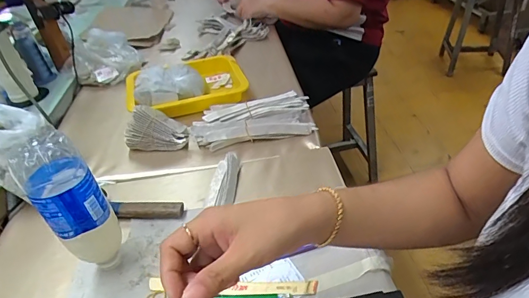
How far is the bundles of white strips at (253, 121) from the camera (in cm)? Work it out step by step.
Endpoints: (190, 132), (309, 112)
Real span ~ 24.0 cm
Apparent span = sqrt((309 - 190)**2 + (132 - 112)**2) = 121 px
Focal length ~ 380 px
Depth = focal length * real span / apparent span = 380 * 24.0 / 121 = 75.4 cm
